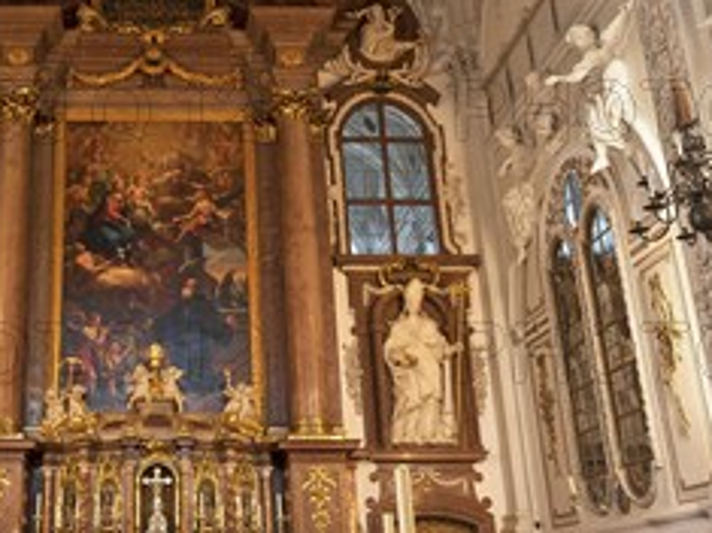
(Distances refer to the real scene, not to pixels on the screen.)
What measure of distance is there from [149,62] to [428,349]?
523 cm

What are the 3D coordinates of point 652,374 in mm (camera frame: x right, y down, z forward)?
(2478, 900, 9751)

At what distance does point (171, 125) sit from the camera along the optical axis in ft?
45.1

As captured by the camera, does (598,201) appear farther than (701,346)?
Yes

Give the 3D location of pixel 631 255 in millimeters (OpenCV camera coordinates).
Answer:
(2415, -124, 10095)

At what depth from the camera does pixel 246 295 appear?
1320 cm

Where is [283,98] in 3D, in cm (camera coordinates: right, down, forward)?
(-99, -226, 1390)

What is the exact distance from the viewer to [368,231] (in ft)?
46.3

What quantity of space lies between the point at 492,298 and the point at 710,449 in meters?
4.99

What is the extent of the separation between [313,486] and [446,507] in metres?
1.67

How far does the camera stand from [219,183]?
1361cm

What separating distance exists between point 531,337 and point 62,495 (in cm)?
576

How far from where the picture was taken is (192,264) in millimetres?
13146

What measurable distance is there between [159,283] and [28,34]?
384 cm

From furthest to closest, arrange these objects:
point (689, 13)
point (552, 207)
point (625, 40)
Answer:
1. point (552, 207)
2. point (625, 40)
3. point (689, 13)

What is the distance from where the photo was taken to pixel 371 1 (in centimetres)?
1508

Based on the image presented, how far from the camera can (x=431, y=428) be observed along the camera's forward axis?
13004 millimetres

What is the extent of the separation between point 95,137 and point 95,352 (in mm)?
2965

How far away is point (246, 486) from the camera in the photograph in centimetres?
1195

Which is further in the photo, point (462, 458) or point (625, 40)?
point (462, 458)

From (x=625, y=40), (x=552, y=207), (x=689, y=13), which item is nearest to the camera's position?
(x=689, y=13)

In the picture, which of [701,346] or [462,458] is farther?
[462,458]

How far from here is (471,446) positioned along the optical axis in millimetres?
13081
